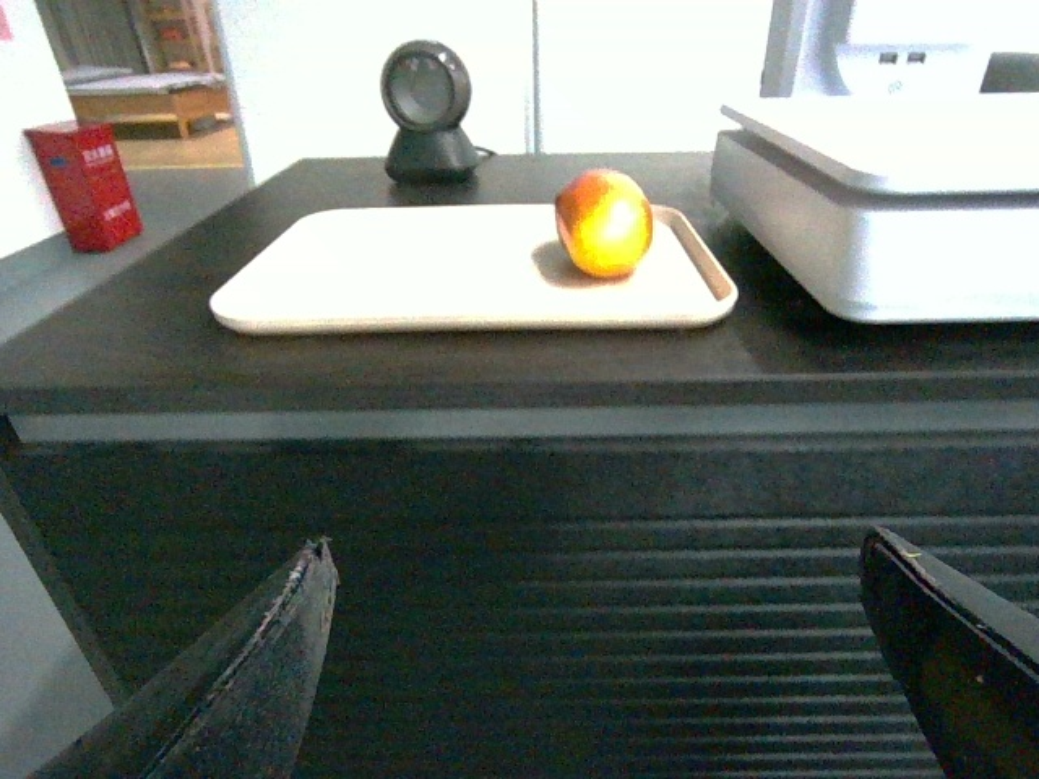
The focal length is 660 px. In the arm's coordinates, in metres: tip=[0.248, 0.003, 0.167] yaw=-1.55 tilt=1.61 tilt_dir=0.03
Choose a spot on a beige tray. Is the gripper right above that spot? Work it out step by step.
Beige tray: pixel (474, 271)
Going straight down, the gripper lands: below the image
Offset right in the image: about -0.049 m
Offset up in the image: about 0.351 m
Image right, in the arm's axes = (cos(yaw), sin(yaw)) = (cos(-1.55), sin(-1.55)) = (0.021, -1.000)
Image up, in the arm's axes = (-sin(yaw), cos(yaw)) = (1.000, 0.021)
Move = offset right * image right + offset up * image up = -0.049 * (0.021, -1.000) + 0.351 * (1.000, 0.021) = (0.350, 0.056) m
Goal = tip + move = (0.248, 0.003) + (0.350, 0.056) = (0.598, 0.059) m
Length of the move = sqrt(0.350^2 + 0.056^2) = 0.354 m
Lined up (within 0.02 m)? 0.354 >= 0.02, so no
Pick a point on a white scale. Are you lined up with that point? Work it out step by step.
White scale: pixel (896, 203)
Going straight down, the gripper lands: below the image
Offset right in the image: about 0.159 m
Offset up in the image: about 0.231 m
Image right, in the arm's axes = (cos(yaw), sin(yaw)) = (cos(-1.55), sin(-1.55)) = (0.021, -1.000)
Image up, in the arm's axes = (-sin(yaw), cos(yaw)) = (1.000, 0.021)
Move = offset right * image right + offset up * image up = 0.159 * (0.021, -1.000) + 0.231 * (1.000, 0.021) = (0.234, -0.154) m
Goal = tip + move = (0.248, 0.003) + (0.234, -0.154) = (0.482, -0.151) m
Length of the move = sqrt(0.234^2 + (-0.154)^2) = 0.280 m
Lined up (within 0.02 m)? 0.280 >= 0.02, so no
